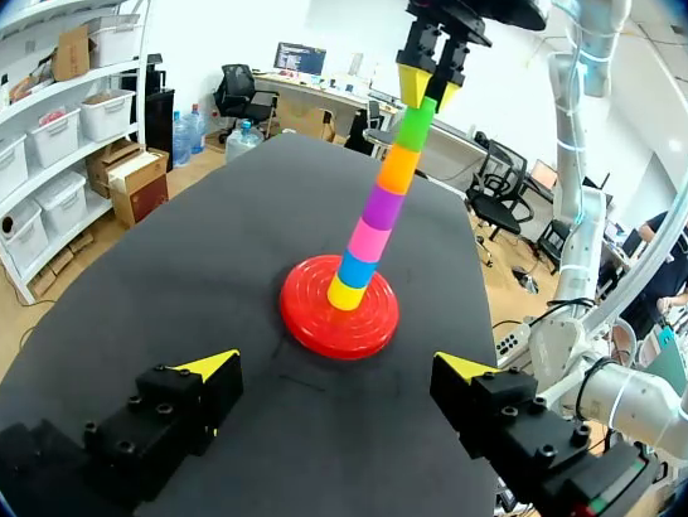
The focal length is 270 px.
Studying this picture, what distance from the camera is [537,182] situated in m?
2.386

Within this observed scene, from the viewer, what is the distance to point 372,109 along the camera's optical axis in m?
1.934

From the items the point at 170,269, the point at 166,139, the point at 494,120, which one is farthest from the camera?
the point at 494,120

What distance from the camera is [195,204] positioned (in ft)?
1.552

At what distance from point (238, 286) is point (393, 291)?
0.248m

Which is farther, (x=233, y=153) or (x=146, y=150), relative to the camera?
(x=233, y=153)

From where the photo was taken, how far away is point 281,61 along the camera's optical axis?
249.6cm

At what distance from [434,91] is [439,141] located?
2.946m

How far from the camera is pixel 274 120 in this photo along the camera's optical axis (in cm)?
250.5

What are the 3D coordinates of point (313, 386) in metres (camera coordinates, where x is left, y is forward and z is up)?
(0.036, 0.283, -0.149)

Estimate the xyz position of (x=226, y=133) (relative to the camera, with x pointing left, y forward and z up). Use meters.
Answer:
(1.415, 2.705, 1.500)

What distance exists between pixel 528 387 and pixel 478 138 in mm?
3082

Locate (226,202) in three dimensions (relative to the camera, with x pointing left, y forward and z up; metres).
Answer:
(0.245, 0.505, 0.116)

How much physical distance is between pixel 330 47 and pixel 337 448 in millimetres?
3501

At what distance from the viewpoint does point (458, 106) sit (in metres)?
2.434

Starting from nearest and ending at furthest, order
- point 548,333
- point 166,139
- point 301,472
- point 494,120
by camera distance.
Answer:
1. point 301,472
2. point 548,333
3. point 166,139
4. point 494,120

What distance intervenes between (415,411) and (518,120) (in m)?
3.241

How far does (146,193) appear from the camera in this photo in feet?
4.409

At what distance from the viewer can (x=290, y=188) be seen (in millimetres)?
609

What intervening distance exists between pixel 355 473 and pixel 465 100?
322.5cm

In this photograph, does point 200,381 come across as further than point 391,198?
No

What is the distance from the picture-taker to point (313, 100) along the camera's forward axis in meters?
2.703
